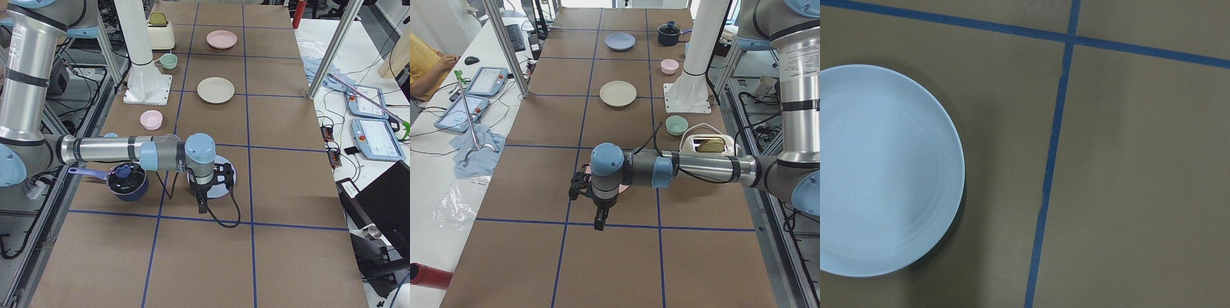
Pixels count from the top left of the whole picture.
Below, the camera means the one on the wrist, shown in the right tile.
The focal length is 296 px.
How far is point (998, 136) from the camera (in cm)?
34.8
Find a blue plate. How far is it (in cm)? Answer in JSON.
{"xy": [880, 169], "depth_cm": 34.2}
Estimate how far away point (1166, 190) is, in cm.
35.1
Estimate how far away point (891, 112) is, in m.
0.338
